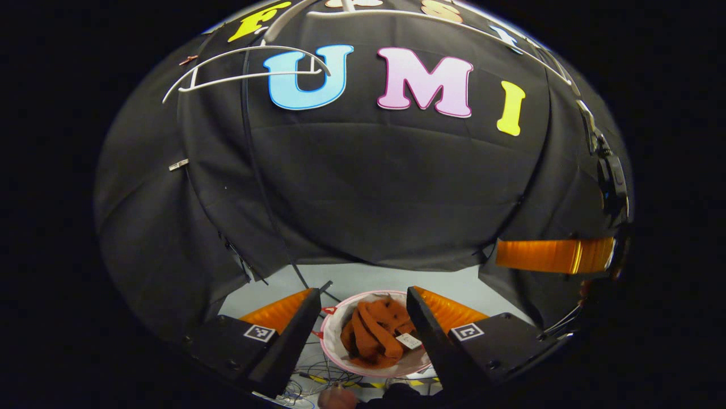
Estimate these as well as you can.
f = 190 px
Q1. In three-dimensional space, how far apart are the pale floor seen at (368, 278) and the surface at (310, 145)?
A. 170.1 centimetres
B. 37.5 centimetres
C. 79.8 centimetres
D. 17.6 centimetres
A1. C.

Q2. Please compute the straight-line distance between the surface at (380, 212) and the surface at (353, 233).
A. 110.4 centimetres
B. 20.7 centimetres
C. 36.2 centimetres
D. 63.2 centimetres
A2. B.

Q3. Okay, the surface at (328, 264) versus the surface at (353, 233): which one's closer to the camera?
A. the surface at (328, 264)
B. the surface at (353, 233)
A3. B.

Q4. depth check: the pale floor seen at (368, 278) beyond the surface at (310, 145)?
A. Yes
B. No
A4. A.

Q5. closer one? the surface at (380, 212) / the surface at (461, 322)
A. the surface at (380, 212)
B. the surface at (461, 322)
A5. B.

